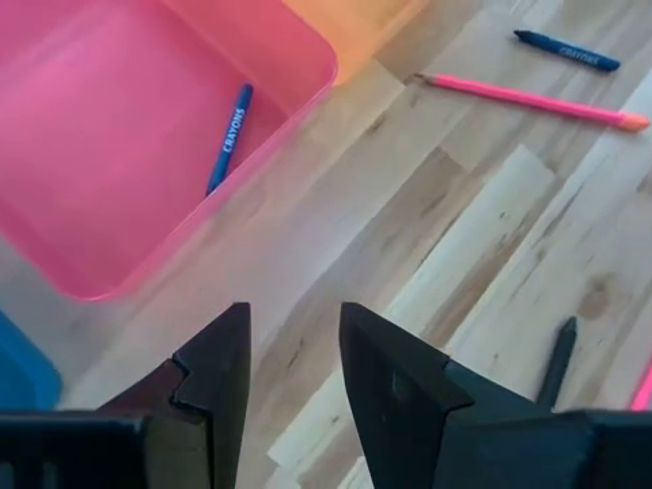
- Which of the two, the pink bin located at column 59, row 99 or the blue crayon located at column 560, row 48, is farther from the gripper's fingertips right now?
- the blue crayon
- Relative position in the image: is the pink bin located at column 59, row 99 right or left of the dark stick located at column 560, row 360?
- left
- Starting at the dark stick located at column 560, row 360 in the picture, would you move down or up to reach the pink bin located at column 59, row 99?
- up
